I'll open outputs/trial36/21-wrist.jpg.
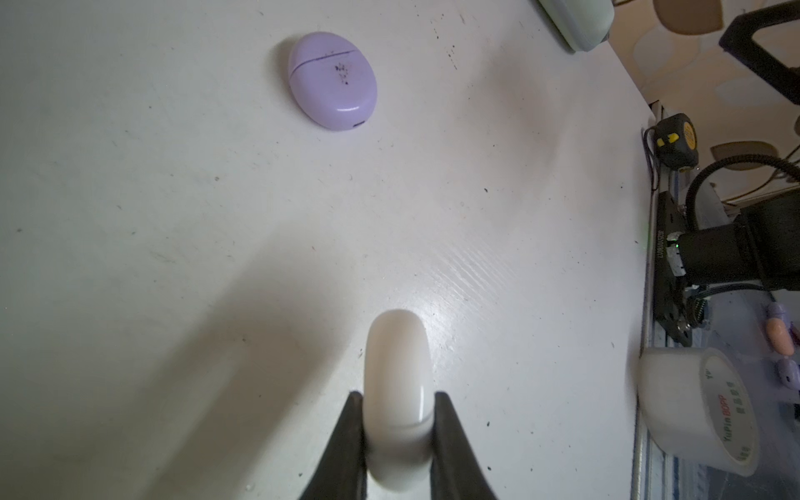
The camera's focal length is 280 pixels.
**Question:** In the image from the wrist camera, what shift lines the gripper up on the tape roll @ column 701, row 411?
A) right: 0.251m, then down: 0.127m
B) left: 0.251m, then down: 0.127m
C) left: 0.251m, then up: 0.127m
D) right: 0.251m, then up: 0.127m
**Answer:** A

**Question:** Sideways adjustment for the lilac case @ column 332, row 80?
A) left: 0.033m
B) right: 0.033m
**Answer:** A

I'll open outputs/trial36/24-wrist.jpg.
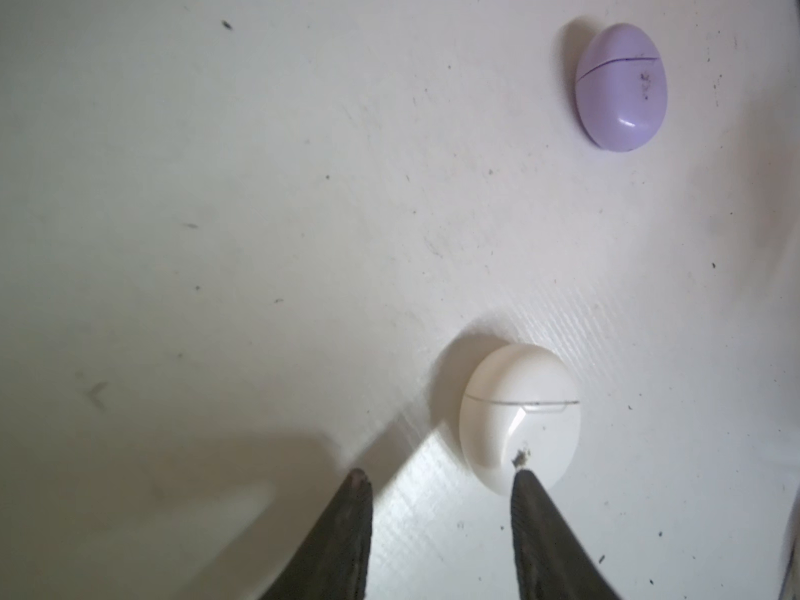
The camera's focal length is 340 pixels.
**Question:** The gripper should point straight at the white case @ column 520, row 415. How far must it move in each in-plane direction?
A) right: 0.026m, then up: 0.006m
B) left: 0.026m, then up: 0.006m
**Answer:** A

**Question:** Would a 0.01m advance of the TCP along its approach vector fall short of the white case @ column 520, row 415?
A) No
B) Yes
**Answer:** B

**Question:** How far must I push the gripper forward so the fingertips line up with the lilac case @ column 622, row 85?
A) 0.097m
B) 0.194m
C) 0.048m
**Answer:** A

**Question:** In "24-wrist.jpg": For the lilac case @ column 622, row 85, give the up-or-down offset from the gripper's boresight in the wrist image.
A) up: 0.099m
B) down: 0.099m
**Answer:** A

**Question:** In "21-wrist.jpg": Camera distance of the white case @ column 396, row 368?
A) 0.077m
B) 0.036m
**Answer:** A

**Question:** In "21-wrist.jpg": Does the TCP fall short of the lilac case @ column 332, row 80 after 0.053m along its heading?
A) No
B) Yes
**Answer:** B

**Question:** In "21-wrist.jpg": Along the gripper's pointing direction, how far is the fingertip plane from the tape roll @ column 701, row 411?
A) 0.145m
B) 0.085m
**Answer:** B

